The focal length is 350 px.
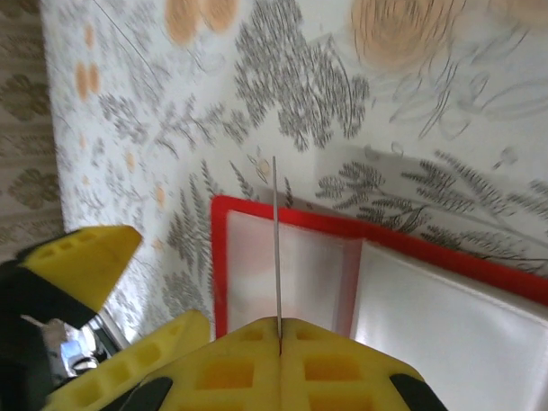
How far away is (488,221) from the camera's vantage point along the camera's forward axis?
10.6cm

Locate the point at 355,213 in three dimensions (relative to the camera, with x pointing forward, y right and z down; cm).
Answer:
(14.1, 3.3, 0.3)

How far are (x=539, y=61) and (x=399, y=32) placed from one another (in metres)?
0.043

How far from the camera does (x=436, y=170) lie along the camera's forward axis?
0.377ft

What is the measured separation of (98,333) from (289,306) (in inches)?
15.71

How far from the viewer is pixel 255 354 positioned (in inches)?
2.80

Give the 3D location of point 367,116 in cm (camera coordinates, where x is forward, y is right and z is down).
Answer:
(13.0, 3.5, -3.3)

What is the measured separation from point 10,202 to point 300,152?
1.882ft

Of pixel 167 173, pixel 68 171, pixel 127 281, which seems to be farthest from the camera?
pixel 68 171

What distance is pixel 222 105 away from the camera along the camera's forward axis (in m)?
0.194

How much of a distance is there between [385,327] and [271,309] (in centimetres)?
5.7

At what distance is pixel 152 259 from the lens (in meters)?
0.303

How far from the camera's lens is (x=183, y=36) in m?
0.213

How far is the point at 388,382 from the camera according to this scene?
61 millimetres

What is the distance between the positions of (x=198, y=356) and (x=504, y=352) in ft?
0.294

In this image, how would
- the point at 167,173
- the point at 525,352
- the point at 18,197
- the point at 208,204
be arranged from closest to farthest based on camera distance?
the point at 525,352, the point at 208,204, the point at 167,173, the point at 18,197

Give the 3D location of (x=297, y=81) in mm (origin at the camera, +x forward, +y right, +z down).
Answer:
(152, 10, -54)

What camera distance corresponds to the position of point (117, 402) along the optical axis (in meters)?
0.125

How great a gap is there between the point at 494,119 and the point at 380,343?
0.293ft

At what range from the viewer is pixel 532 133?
94 millimetres

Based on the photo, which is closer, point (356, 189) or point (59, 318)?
point (356, 189)

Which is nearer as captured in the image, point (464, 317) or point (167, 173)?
point (464, 317)

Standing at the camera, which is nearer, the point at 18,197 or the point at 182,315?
the point at 182,315
